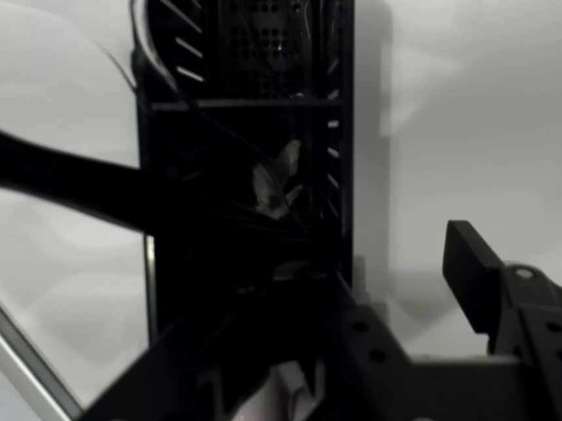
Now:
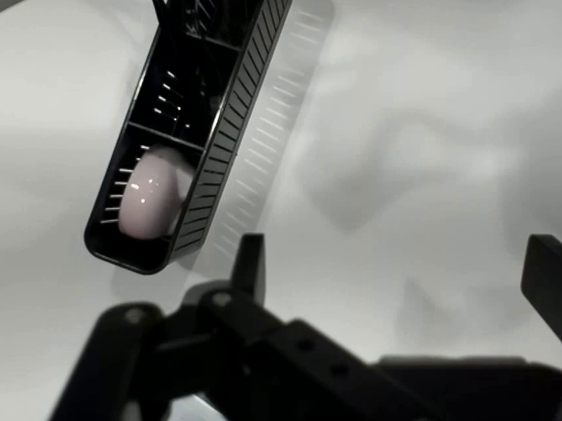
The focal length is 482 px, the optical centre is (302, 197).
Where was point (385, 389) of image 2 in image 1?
on the gripper
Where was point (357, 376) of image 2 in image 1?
on the gripper
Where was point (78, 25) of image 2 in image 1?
out of view
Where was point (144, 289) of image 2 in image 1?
out of view
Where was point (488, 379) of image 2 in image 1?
on the gripper
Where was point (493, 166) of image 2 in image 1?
out of view
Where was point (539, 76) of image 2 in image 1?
out of view
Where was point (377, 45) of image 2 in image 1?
out of view
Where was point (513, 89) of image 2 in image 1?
out of view
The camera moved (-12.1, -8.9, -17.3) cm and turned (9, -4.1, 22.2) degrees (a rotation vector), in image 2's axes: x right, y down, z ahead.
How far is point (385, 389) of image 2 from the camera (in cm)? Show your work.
Same point in image 1: it moves with the camera, so can't triangulate
Estimated depth ≈ 7.7 cm
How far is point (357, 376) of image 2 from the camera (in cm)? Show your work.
Same point in image 1: it moves with the camera, so can't triangulate
Estimated depth ≈ 8.3 cm
